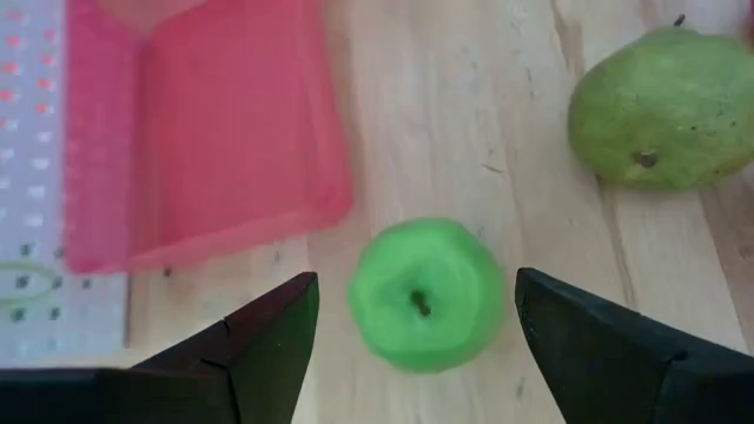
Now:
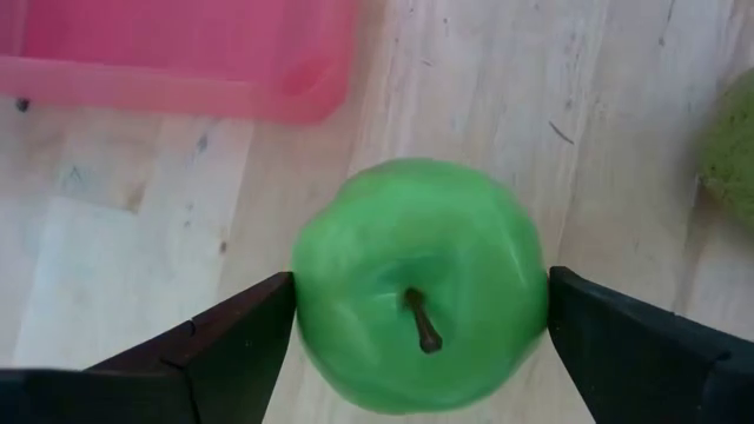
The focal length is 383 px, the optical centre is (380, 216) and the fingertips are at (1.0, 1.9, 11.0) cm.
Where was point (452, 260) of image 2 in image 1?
[432, 270]
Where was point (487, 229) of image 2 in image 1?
[446, 248]
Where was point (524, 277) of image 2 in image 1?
[475, 266]
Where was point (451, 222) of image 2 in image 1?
[427, 250]
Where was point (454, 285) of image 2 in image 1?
[437, 283]
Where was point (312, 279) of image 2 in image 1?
[363, 299]
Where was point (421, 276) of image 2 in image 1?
[418, 283]
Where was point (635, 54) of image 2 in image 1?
[519, 107]
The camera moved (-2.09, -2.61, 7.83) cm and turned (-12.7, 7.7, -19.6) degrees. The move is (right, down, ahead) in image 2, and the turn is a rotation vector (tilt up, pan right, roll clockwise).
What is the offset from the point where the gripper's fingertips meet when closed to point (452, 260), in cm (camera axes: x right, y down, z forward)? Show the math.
Same point in image 1: (432, 270)
Lens distortion: small
With the camera's turn undone = (432, 270) rotated by (12.7, -7.7, 19.6) degrees = (374, 191)
Parallax in x = 374 - 452 = -78 px
Pixels from centre = 374 - 380 = -6 px
Depth = (focal length × move right - pixels from centre × move ahead) / parallax = (383 × (-2.09) - (-6) × 7.83) / (-78) = (-800.47 - (-46.98)) / (-78) = -753.49 / (-78) = 9.7 cm
Right of the camera = (x - centre x) × depth / focal length = (452 - 380) × 9.7 / 383 = 1.8 cm
Down from the camera = (y - centre y) × depth / focal length = (260 - 216) × 9.7 / 383 = 1.1 cm
From the fingertips = (right, down, depth) - fingertips = (1.8, 1.1, 9.7) - (1.0, 1.9, 11.0) = (0.8, -0.8, -1.3) cm
Would closing now pinch that exact spot? maybe
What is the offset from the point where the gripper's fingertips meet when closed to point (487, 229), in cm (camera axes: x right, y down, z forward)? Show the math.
Same point in image 1: (446, 248)
Lens distortion: small
With the camera's turn undone = (446, 248) rotated by (12.7, -7.7, 19.6) degrees = (395, 176)
Parallax in x = 395 - 487 = -92 px
Pixels from centre = 395 - 380 = 15 px
Depth = (focal length × move right - pixels from centre × move ahead) / parallax = (383 × (-2.09) - 15 × 7.83) / (-92) = (-800.47 - 117.45) / (-92) = -917.92 / (-92) = 10.0 cm
Right of the camera = (x - centre x) × depth / focal length = (487 - 380) × 10.0 / 383 = 2.8 cm
Down from the camera = (y - centre y) × depth / focal length = (229 - 216) × 10.0 / 383 = 0.3 cm
From the fingertips = (right, down, depth) - fingertips = (2.8, 0.3, 10.0) - (1.0, 1.9, 11.0) = (1.8, -1.6, -1.0) cm
Would closing now pinch that exact spot? no
